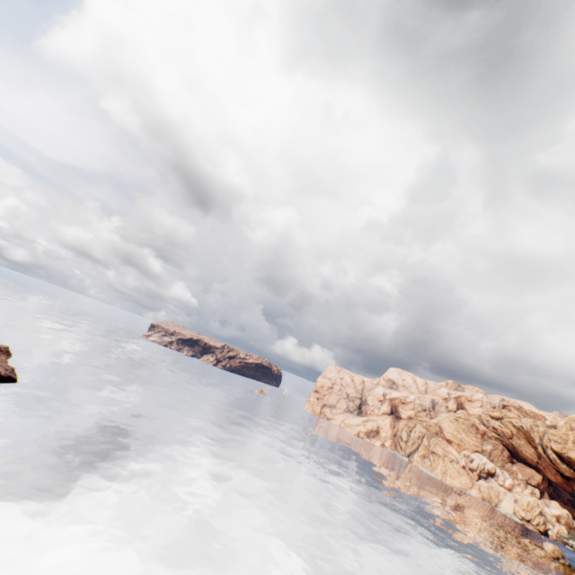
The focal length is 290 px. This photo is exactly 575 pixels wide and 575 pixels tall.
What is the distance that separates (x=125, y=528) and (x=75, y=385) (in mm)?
44320

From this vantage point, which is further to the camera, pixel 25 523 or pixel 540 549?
pixel 540 549

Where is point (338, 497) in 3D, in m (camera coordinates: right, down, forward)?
(10.31, 42.60, 58.38)

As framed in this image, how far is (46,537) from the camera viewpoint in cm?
2570

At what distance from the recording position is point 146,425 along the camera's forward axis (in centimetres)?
5716

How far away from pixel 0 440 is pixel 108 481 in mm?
14360

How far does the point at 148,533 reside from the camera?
30.6 meters

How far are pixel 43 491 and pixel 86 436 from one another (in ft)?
49.2

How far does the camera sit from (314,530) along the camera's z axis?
4312cm

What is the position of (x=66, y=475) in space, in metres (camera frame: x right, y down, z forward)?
(-26.48, 22.50, 34.38)

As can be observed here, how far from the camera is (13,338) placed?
79.6 metres

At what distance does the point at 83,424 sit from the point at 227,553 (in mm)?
32262

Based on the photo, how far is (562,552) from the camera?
75.5 m

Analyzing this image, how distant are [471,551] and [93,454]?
72.3 meters

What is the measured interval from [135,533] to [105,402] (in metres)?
38.2

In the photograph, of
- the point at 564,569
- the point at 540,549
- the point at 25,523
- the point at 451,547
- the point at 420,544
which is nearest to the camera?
the point at 25,523

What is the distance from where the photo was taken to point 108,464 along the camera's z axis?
3966 centimetres

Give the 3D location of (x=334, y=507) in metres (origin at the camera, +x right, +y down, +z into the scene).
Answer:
(8.75, 40.76, 53.34)

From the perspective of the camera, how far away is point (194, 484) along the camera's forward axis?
43.0 meters

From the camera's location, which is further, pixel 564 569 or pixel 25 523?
pixel 564 569

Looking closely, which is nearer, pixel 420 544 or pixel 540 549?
pixel 420 544

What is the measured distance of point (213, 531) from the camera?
114 feet

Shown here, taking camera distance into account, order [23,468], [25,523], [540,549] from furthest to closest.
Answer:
[540,549]
[23,468]
[25,523]
